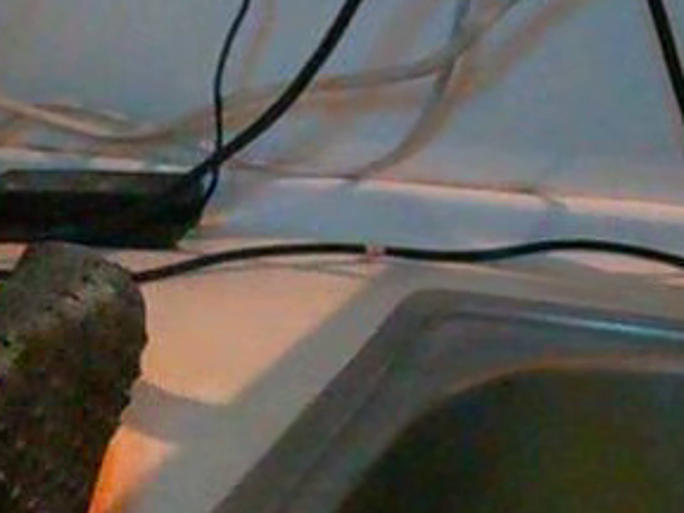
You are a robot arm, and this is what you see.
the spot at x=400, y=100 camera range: 513mm.
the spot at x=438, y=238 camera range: 522mm.
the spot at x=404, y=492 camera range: 362mm.
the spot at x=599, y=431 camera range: 413mm.
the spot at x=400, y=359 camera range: 419mm.
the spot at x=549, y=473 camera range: 412mm.
